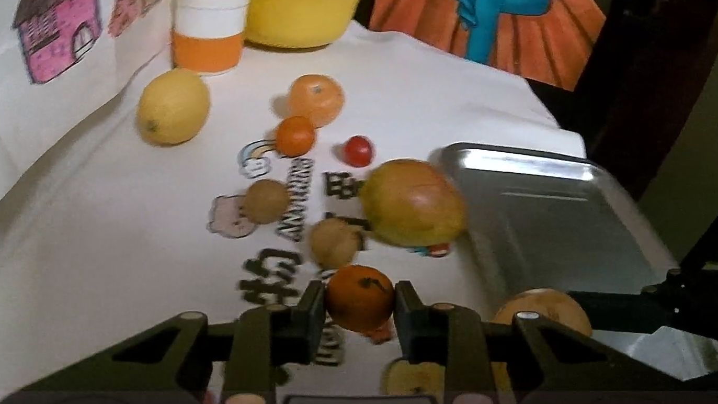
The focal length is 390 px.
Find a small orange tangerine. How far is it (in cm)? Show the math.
Pixel: (360, 298)
Endpoints: (357, 333), (362, 266)
Size in pixels = sqrt((362 - 357)**2 + (333 - 266)**2) = 67 px
Physical size ~ 2.6 cm
Depth = focal length * physical size / size in pixels = 390 * 2.6 / 67 = 15.1 cm
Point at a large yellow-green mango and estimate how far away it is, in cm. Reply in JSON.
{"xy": [412, 210], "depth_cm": 21.6}
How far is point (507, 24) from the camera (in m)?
0.82
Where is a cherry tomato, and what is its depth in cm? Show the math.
Pixel: (358, 150)
Endpoints: (342, 151), (374, 151)
Size in pixels = 374 - 342 = 32 px
Physical size ~ 2.4 cm
Depth = focal length * physical size / size in pixels = 390 * 2.4 / 32 = 29.2 cm
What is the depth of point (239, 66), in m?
0.41
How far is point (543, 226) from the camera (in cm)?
28.8
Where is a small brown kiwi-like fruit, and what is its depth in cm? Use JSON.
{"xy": [334, 243], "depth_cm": 20.9}
